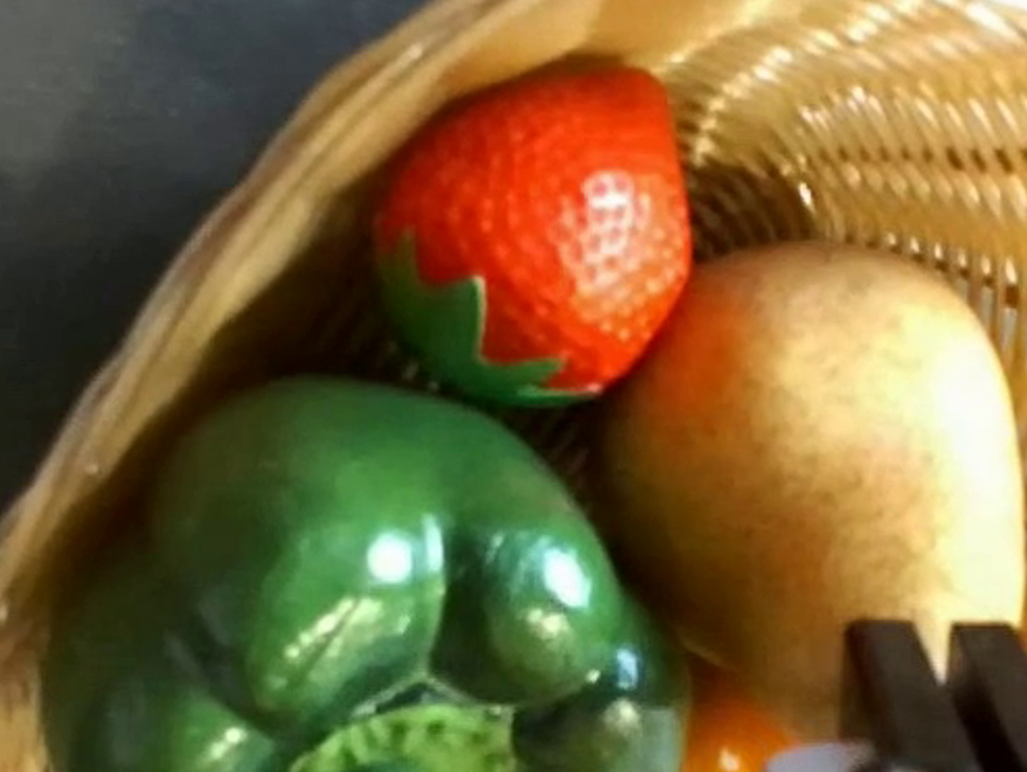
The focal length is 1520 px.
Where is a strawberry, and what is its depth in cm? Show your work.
Pixel: (564, 217)
Edges: (504, 84), (561, 401)
Span in the image = √((561 − 504)² + (401 − 84)²) = 322 px
Real span ≈ 4.1 cm
Depth = focal length × real span / span in the image = 1520 × 4.1 / 322 = 19.4 cm
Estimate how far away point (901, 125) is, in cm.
21.7
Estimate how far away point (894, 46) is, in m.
0.197
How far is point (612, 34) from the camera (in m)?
0.194
